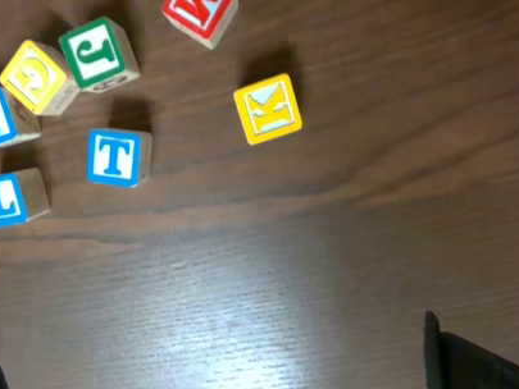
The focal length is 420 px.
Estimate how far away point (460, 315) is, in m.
0.271
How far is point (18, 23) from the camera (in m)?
0.256
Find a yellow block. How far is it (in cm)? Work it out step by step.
Pixel: (33, 76)
Opposite edges: (12, 59), (56, 92)
Size in pixels = sqrt((56 - 12)^2 + (92 - 59)^2) = 55 px
Actual size: about 3.1 cm
Distance = focal length * actual size / size in pixels = 420 * 3.1 / 55 = 23.7 cm
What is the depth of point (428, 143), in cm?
24.7
